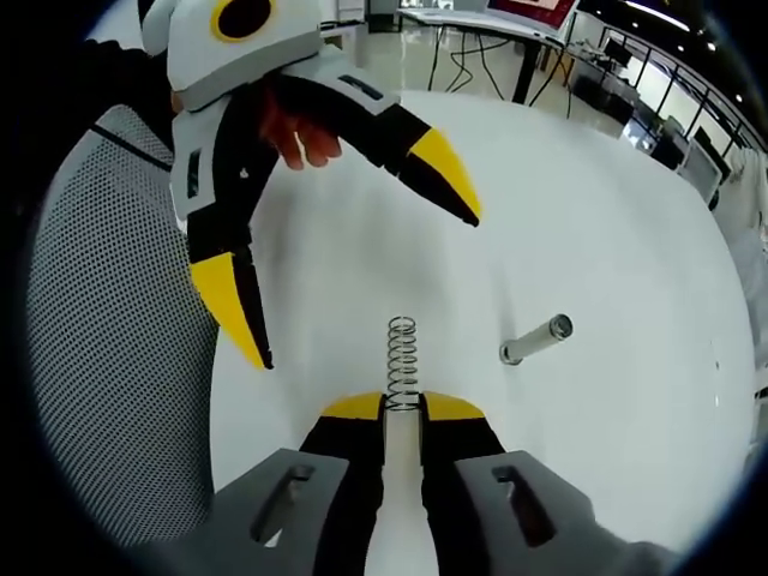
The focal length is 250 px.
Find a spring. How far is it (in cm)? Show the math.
Pixel: (402, 351)
Edge pixels: (386, 363), (417, 365)
Size in the image = sqrt((417 - 386)**2 + (365 - 363)**2) = 31 px
True size ~ 1.8 cm
Depth = focal length * true size / size in the image = 250 * 1.8 / 31 = 14.5 cm
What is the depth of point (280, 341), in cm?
14.9
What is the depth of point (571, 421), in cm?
12.0
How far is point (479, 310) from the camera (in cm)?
15.9
